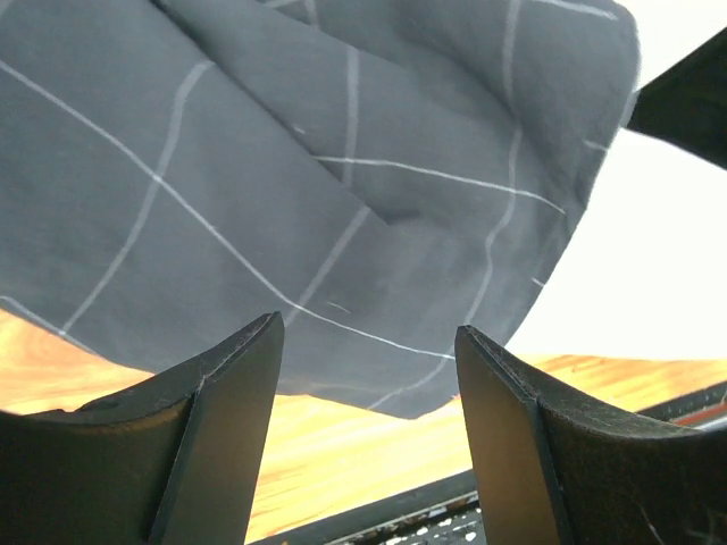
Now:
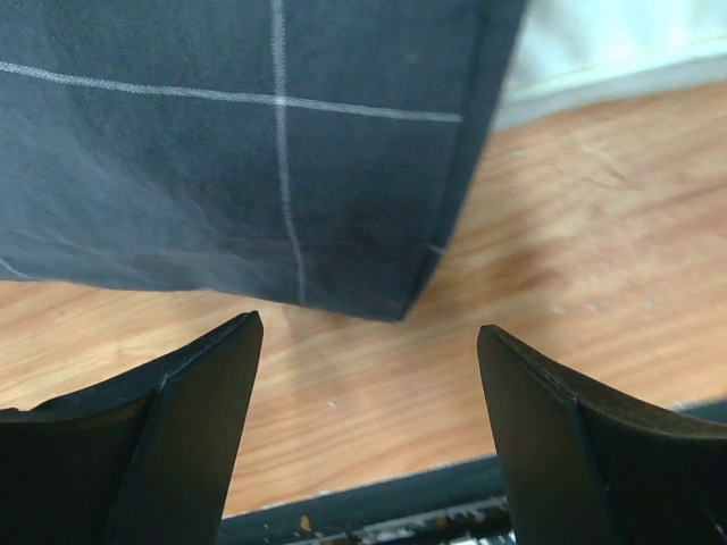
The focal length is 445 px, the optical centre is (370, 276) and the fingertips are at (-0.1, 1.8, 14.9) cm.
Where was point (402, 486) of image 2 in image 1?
[365, 510]
